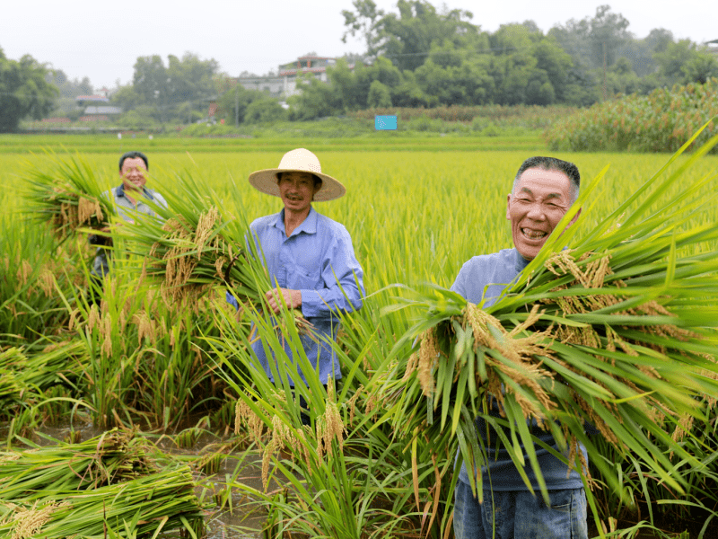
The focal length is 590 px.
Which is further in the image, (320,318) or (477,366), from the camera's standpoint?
(320,318)

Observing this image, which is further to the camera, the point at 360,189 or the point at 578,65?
the point at 578,65

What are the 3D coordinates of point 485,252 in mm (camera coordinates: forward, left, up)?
(2858, -609, 80)

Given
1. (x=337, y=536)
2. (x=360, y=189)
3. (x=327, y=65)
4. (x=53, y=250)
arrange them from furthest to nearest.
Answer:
(x=327, y=65), (x=360, y=189), (x=53, y=250), (x=337, y=536)

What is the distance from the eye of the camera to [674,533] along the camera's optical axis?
75.8 inches

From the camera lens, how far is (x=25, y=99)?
153 feet

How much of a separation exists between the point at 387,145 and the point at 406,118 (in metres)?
7.60

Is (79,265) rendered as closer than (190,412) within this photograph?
No

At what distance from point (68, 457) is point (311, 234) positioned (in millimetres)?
1234

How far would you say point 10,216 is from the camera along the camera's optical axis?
4144mm

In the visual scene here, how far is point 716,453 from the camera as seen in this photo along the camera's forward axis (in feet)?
5.64

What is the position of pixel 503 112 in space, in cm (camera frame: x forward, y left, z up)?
(3856, -938, 1014)

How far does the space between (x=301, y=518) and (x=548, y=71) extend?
1938 inches

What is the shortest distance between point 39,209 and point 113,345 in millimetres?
1139

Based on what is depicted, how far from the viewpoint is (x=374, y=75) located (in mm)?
37293

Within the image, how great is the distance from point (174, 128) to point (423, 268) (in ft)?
168

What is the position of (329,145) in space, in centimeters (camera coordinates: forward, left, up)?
(2755, 135, 577)

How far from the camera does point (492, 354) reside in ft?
3.06

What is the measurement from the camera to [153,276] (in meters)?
2.15

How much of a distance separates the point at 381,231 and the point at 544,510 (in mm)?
2040

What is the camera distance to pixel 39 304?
3.97 meters

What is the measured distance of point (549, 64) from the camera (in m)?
46.2

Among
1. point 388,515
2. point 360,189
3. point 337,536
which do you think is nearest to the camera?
point 337,536
